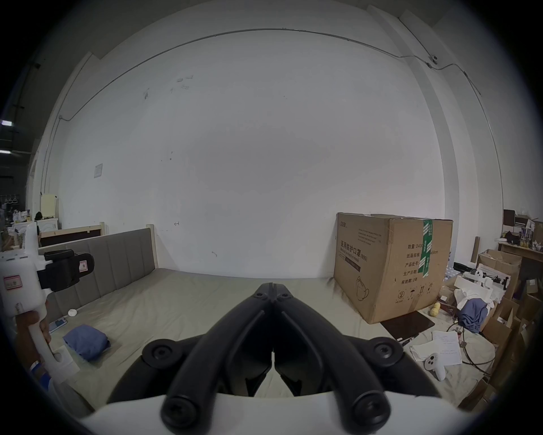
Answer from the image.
**Which is nearer to us in this shot, the surface at [237, 78] or the surface at [183, 296]?**
Looks like the surface at [183, 296].

**Can you tell if the surface at [329, 221] is more than 20 in away from the camera? Yes or no?**
yes

**Not the pixel distance, the real one: how far is the surface at [159, 266] from the surface at [175, 131] in inches?**
Around 48.3 in.

**What depth does the camera see the surface at [175, 131] at in inches?**
It's roughly 44.7 in from the lens.

**camera to the surface at [245, 142] distance pls
I need it in inches.**
The surface at [245, 142] sits about 44.3 in away.

**how far is the surface at [237, 78] from the surface at [245, 142] in real life
I need it in inches.**
Around 28.0 in, point to point.

